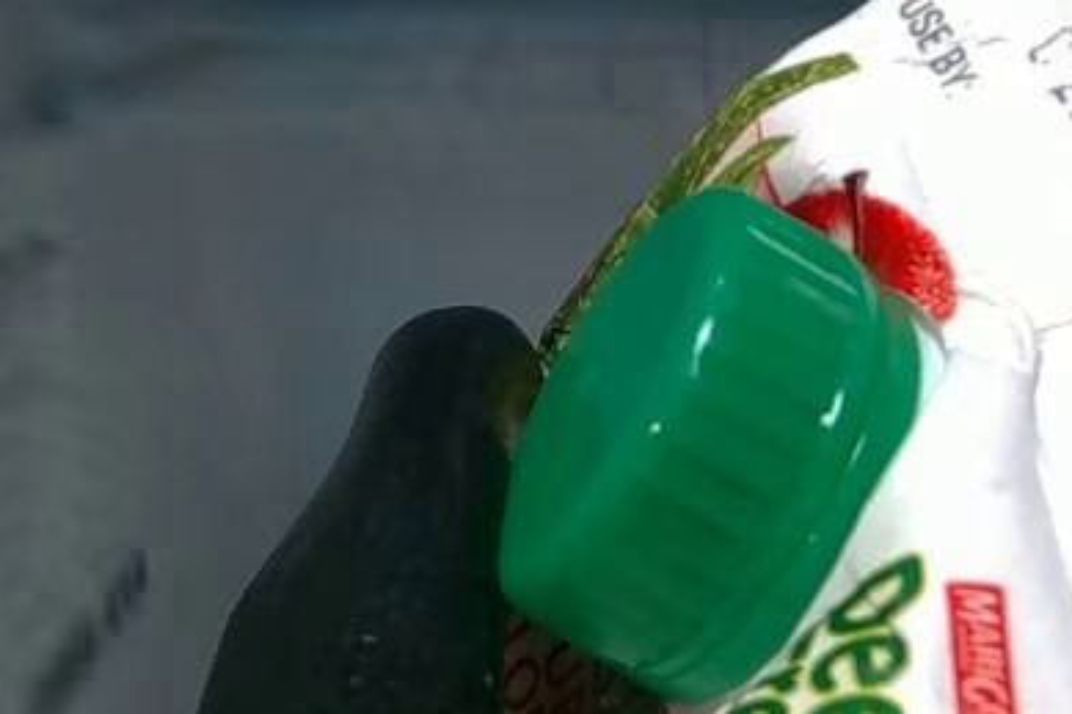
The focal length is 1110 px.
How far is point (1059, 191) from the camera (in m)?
0.074
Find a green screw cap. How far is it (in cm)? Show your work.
Location: (726, 409)
Opposite edges: (583, 650), (826, 239)
Size in pixels = sqrt((826 - 583)^2 + (650 - 239)^2) = 477 px
Real size ≈ 2.8 cm
Depth = focal length * real size / size in pixels = 1110 * 2.8 / 477 = 6.5 cm
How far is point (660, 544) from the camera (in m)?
0.062
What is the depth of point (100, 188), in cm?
24.8
